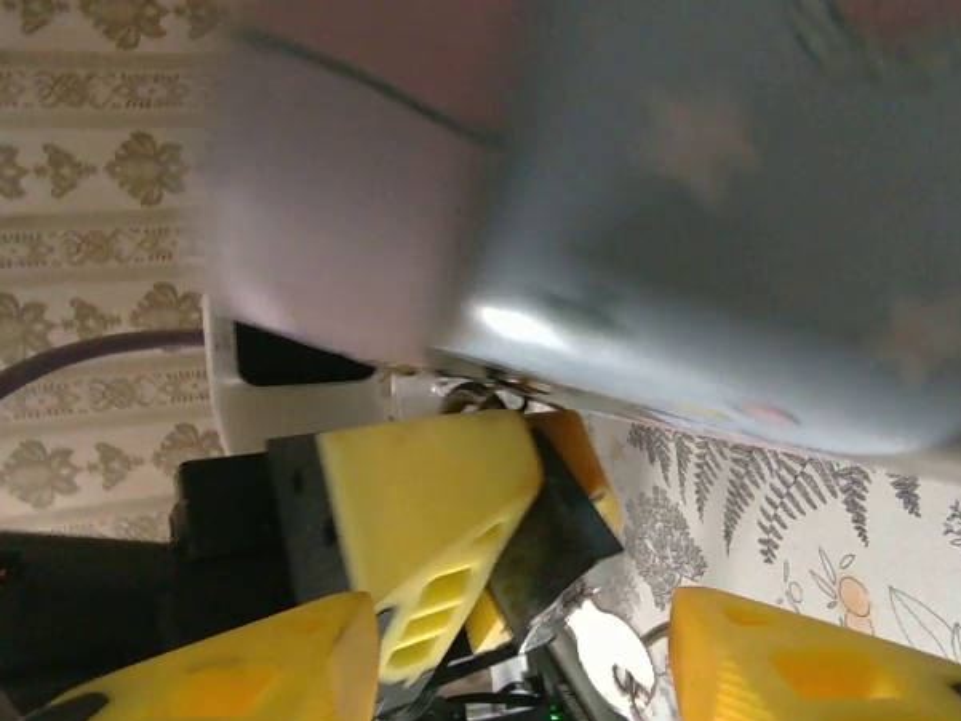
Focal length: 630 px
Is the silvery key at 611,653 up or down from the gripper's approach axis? Down
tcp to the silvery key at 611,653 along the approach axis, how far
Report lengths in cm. 17.9 centimetres
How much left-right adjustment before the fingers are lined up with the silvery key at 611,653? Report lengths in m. Right 0.053 metres
